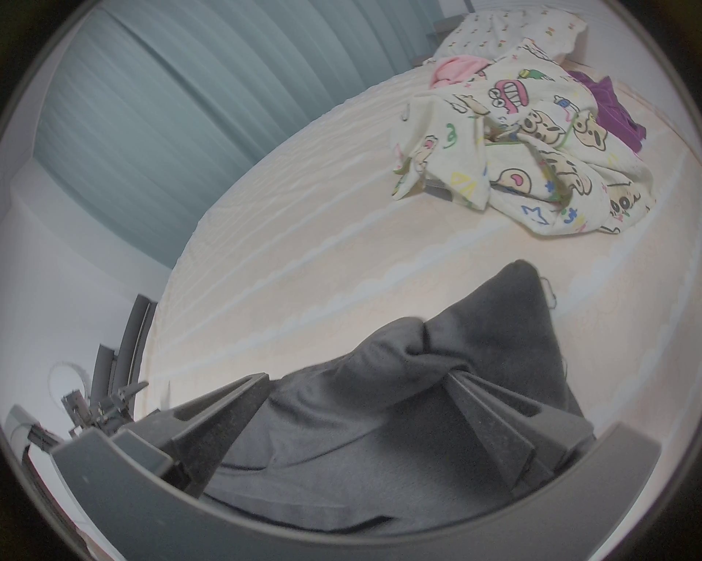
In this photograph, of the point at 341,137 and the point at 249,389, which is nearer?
the point at 249,389

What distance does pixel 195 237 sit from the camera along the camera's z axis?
80.4cm

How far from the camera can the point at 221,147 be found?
0.98 m

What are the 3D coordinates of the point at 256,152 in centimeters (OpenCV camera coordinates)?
(-66.4, -89.6, 108.8)

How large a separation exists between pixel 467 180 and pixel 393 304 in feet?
0.36

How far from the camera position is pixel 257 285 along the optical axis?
245 mm

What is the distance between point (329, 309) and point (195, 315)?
0.36 meters

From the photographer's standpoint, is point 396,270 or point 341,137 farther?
point 341,137

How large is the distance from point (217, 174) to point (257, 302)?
152.4 cm

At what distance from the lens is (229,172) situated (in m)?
1.15

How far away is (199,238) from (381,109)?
870 millimetres

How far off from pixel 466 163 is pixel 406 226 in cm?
7.4

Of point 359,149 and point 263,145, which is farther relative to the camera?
point 263,145

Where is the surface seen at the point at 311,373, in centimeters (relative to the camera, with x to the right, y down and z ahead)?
(-3.1, 7.3, 13.9)

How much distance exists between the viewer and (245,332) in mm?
214

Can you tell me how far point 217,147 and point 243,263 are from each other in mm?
1347

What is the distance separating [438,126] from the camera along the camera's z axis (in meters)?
0.12

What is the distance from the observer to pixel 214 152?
999mm

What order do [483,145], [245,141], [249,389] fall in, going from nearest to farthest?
[249,389], [483,145], [245,141]

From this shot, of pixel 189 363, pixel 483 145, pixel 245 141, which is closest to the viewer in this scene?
pixel 483 145

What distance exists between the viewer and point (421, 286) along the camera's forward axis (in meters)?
0.14

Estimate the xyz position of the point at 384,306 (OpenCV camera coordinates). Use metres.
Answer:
(0.026, 0.020, 0.143)

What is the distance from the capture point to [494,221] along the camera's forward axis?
0.410 ft
